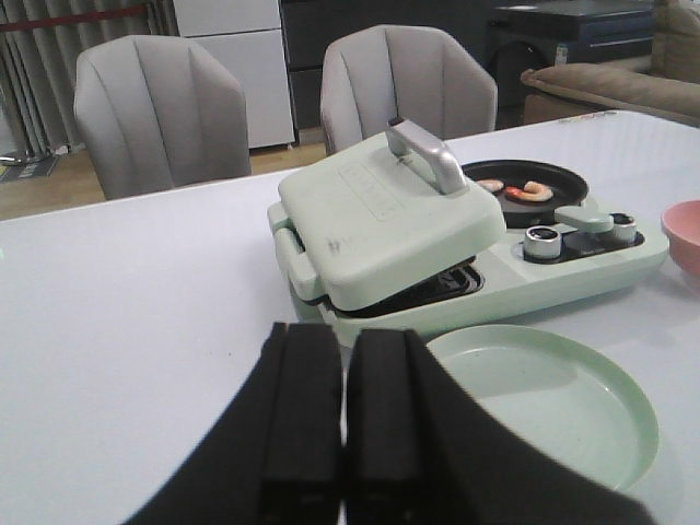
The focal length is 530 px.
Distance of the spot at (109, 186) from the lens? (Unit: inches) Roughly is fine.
Somewhere near 62 inches.
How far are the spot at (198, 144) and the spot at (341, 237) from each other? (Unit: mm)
Best guess: 1377 millimetres.
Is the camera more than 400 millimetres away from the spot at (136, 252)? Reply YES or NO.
YES
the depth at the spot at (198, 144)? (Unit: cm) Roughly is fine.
173 centimetres or so.
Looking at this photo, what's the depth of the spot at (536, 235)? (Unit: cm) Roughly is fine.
Looks like 51 centimetres.
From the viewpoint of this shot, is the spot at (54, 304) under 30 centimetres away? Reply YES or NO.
NO
